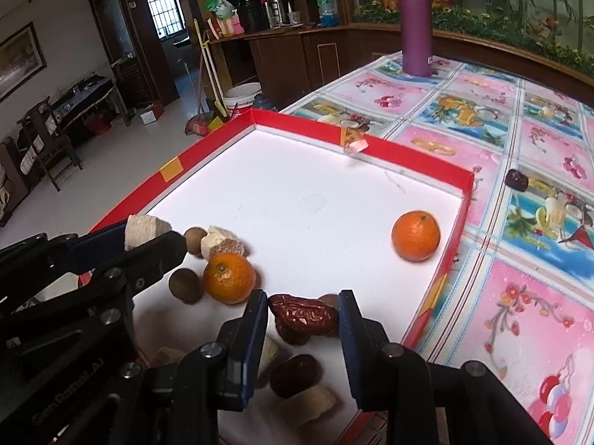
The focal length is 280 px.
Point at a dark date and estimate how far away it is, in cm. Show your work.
Position in the image: (306, 316)
Edge pixels: (299, 332), (305, 298)
Apparent span = √((305 - 299)² + (332 - 298)²) = 35 px
True span ≈ 1.5 cm
Depth = focal length · true span / apparent span = 280 · 1.5 / 35 = 12.0 cm
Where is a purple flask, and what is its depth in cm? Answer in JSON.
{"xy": [414, 32], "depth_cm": 38.9}
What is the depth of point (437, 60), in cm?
51.4
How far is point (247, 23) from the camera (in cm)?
133.2
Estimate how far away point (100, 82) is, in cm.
253.7
